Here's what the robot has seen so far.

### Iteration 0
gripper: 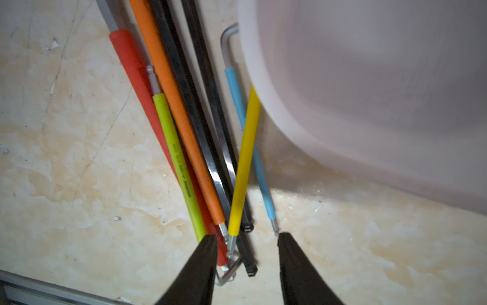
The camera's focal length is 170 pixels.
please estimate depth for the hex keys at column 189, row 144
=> 12.7 centimetres
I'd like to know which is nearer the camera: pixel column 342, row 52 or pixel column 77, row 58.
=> pixel column 342, row 52
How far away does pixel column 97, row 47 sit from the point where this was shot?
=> 12.8 centimetres

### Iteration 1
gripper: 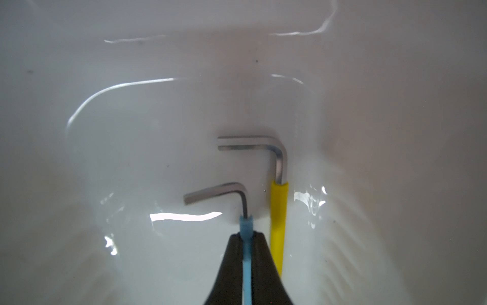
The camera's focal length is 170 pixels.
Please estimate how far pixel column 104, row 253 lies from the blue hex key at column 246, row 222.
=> 8.6 centimetres
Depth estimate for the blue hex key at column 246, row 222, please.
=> 8.9 centimetres
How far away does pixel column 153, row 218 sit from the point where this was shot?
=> 9.9 centimetres
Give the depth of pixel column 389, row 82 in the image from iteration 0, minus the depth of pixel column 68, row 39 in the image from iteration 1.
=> 4.3 centimetres

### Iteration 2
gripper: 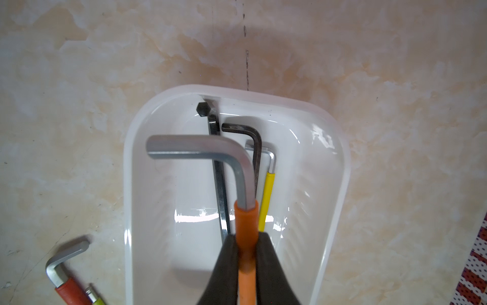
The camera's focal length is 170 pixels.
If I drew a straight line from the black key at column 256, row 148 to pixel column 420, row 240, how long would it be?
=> 27.3 centimetres
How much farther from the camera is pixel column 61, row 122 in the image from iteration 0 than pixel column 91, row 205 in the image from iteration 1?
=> 6.0 centimetres
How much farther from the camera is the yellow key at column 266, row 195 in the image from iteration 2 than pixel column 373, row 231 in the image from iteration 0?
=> 6.0 centimetres
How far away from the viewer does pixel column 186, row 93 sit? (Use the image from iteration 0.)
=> 11.9 centimetres
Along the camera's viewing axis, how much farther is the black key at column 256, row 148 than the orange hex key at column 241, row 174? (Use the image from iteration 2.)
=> 10.1 centimetres
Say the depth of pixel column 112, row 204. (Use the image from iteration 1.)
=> 9.1 centimetres
